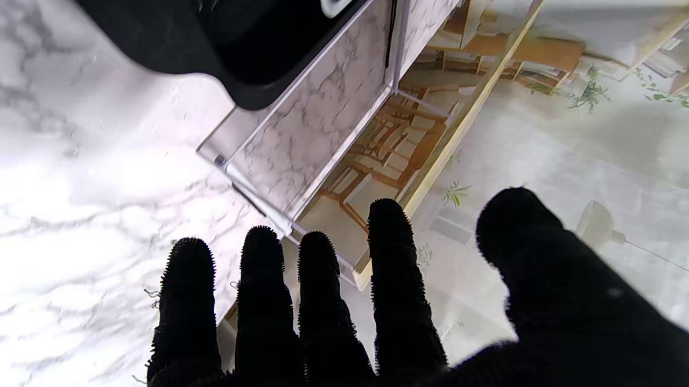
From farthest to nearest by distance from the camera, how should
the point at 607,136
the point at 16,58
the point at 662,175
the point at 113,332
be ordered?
the point at 607,136 → the point at 662,175 → the point at 113,332 → the point at 16,58

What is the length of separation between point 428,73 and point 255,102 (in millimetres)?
965

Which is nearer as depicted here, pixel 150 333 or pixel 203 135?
pixel 203 135

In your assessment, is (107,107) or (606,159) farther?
(606,159)

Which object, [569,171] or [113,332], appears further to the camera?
[569,171]

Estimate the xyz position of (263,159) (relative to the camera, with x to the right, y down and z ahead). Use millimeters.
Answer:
(-92, -46, 367)

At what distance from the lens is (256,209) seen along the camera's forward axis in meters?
0.421

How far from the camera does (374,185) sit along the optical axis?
87.2 cm

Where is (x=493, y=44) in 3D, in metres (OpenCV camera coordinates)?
(0.553, -0.537, 1.032)

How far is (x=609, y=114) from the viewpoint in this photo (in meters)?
0.812

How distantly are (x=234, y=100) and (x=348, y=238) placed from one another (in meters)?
0.649

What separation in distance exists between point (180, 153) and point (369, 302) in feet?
1.883

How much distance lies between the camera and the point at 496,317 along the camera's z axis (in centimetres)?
61.8

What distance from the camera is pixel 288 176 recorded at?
449mm

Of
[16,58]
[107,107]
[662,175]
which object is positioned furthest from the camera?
[662,175]

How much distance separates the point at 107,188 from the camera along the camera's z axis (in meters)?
0.215

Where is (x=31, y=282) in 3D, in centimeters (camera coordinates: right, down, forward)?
(-21.4, 6.1, 20.2)

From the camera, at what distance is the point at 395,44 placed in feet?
1.698

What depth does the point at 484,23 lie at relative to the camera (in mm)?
1098

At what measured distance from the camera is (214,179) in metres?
0.309

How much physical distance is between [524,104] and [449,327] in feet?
2.202

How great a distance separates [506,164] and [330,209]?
1.601 ft

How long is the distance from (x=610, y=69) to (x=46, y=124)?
4.114ft
